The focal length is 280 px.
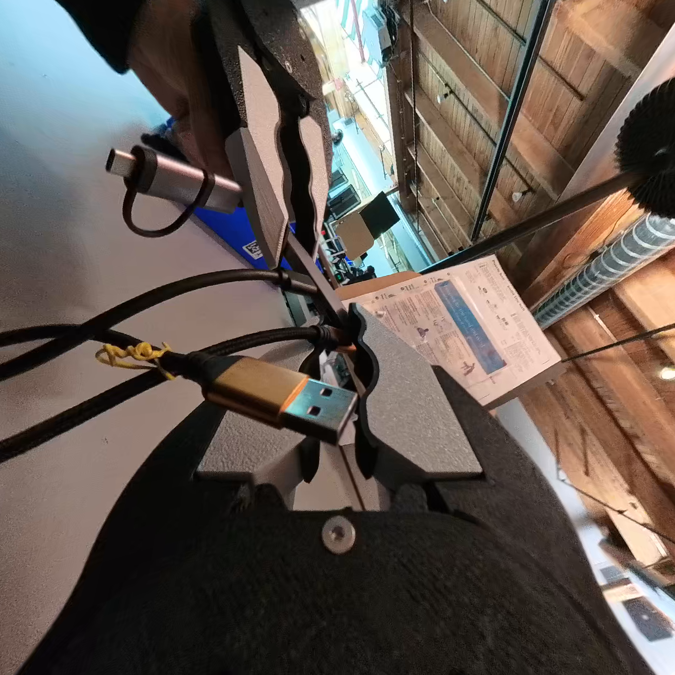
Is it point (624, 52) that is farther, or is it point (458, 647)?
point (624, 52)

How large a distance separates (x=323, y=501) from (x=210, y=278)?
352 mm

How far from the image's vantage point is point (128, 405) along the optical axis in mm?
183

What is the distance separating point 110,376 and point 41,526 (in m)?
0.083

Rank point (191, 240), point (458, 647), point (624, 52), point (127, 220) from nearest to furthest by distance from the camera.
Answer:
1. point (458, 647)
2. point (127, 220)
3. point (191, 240)
4. point (624, 52)

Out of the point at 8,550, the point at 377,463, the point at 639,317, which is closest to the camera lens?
the point at 377,463

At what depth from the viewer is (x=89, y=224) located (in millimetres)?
219

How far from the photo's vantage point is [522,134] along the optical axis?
333.0 centimetres

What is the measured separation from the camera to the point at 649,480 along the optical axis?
4.109 metres

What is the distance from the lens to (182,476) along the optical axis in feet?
0.204

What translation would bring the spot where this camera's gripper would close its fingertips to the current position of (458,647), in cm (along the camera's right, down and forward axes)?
(1.6, 5.6, -11.4)

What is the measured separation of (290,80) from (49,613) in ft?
0.911

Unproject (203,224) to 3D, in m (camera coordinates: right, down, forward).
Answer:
(-0.194, -0.164, 0.409)

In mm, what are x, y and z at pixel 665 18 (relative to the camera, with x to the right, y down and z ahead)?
(2198, -2134, 1896)

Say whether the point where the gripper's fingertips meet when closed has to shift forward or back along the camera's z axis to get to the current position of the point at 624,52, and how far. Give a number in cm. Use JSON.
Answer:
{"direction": "forward", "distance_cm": 181.5}

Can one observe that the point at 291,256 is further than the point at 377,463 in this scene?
Yes

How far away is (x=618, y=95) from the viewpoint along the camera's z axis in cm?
235.6

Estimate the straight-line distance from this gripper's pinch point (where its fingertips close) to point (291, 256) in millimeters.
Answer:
39

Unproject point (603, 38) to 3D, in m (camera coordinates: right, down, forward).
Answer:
(1.912, -2.147, 2.033)

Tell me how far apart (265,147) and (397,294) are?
45.9cm

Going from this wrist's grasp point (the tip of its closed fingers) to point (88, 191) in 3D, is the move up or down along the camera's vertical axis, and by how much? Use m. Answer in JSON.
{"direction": "up", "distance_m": 0.105}

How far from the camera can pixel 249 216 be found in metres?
0.147

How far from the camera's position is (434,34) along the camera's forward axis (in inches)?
158.44

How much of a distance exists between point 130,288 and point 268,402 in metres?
0.229

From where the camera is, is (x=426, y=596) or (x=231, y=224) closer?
(x=426, y=596)

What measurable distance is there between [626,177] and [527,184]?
379.7 cm

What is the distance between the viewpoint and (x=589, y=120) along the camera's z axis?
2.686 meters
